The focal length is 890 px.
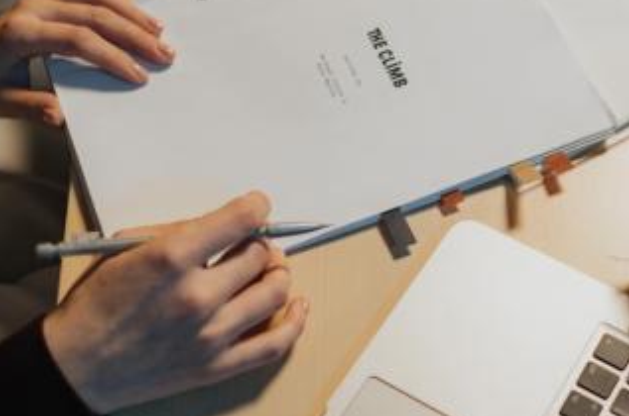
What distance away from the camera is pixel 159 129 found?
619 mm

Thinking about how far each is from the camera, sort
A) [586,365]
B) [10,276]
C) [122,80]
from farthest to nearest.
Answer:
1. [10,276]
2. [122,80]
3. [586,365]

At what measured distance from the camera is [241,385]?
0.55 m

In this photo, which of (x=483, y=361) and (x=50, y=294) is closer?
(x=483, y=361)

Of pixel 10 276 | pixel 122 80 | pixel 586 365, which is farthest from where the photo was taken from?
pixel 10 276

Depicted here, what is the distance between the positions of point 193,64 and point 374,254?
0.64ft

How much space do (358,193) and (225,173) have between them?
0.30 feet

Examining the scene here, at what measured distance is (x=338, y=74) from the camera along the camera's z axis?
0.63m

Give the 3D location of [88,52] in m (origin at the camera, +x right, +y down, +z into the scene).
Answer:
(-0.16, -0.11, 0.64)

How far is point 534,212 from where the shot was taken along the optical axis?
59 centimetres

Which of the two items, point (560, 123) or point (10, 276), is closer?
point (560, 123)

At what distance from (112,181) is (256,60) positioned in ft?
0.44

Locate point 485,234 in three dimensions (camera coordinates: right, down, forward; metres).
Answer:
(0.11, 0.02, 0.58)

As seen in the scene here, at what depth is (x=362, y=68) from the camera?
63 centimetres

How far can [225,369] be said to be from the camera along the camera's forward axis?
536mm

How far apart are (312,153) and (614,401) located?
0.25 m

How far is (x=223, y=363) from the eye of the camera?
0.54 m

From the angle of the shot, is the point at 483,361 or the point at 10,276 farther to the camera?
the point at 10,276

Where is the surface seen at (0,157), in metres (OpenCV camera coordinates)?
(-0.27, -0.05, 0.81)

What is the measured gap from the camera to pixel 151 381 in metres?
0.53

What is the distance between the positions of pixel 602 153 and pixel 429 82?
0.13m

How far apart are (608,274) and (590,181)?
0.07 meters

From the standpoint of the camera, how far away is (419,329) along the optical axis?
0.55m
